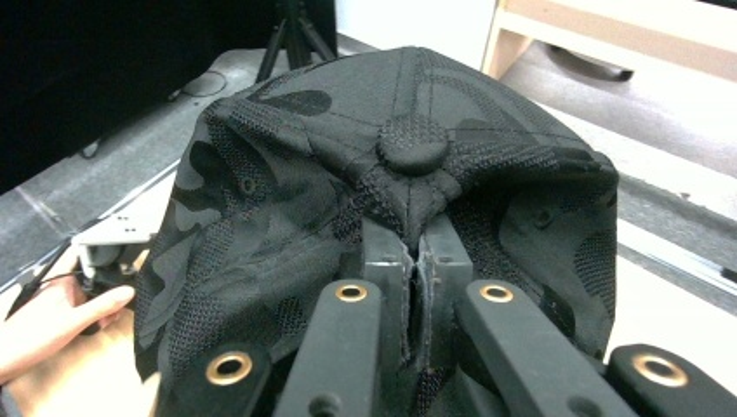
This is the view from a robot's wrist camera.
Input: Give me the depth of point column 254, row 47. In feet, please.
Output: Approximately 6.1 ft.
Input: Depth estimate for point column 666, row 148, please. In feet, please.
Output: Looks like 4.8 ft.
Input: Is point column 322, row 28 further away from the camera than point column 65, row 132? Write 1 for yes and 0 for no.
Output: 1
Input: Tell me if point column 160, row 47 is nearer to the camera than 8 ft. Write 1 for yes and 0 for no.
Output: 1
